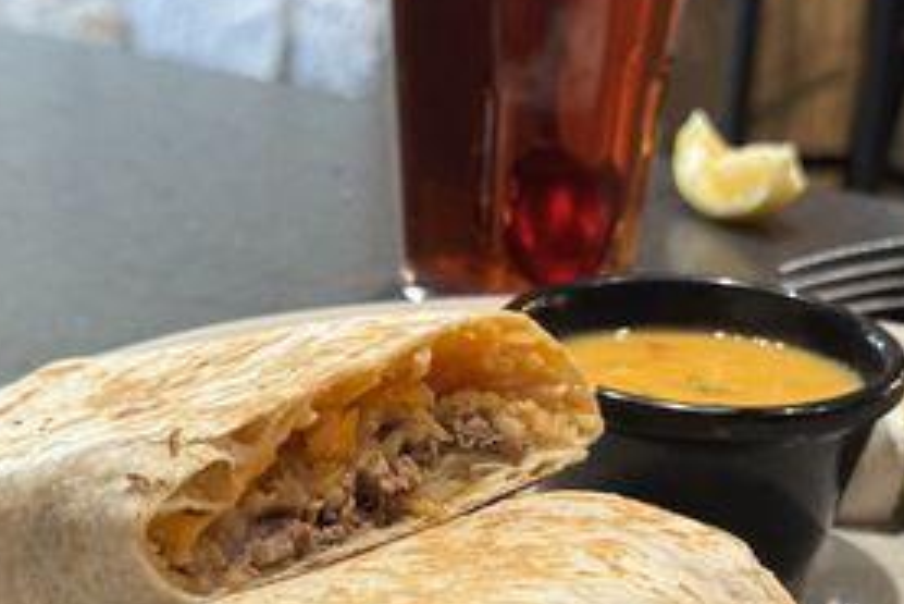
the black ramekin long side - 2.7 inches.
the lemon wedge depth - 29.3 inches.
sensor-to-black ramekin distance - 20.4 inches.
